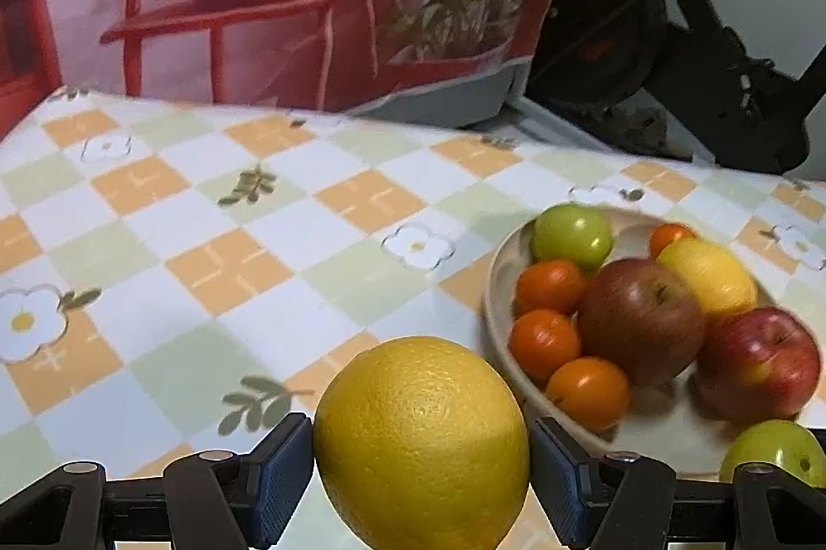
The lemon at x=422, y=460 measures 5.4 cm across.
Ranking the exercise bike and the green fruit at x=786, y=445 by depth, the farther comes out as the exercise bike.
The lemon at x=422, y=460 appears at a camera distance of 13.0 cm.
